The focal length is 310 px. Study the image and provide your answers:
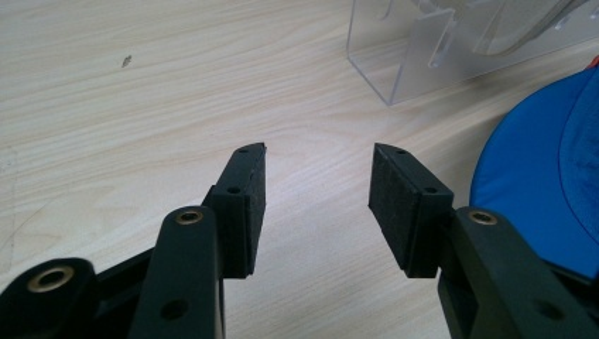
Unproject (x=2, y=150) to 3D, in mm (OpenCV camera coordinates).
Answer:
(-197, -13, 201)

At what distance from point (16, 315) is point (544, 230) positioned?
0.658 feet

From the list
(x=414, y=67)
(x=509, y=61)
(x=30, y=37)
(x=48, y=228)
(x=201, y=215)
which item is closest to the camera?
(x=201, y=215)

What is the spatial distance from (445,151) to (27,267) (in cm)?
25.1

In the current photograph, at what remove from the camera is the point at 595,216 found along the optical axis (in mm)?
161

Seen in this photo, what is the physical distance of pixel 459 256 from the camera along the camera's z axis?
0.070 metres

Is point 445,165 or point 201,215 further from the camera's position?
point 445,165

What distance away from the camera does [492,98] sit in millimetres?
232

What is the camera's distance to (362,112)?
22.2cm

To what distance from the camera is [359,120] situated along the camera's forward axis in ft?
0.713

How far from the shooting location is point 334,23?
285 millimetres

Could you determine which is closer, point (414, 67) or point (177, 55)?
point (414, 67)

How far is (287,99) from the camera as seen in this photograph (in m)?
0.229

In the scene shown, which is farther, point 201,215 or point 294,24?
point 294,24

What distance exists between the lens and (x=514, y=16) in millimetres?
174

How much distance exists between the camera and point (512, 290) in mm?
53

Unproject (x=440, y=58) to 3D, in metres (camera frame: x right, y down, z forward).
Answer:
(0.095, -0.075, 0.206)

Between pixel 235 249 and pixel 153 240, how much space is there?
106 mm

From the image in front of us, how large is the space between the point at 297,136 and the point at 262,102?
0.041 m

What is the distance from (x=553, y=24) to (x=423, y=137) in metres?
0.087

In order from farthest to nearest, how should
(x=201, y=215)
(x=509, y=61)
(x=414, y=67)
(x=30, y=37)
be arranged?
(x=30, y=37)
(x=509, y=61)
(x=414, y=67)
(x=201, y=215)

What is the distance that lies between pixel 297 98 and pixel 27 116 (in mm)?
194

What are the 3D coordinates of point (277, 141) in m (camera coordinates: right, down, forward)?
(-0.015, -0.019, 0.206)
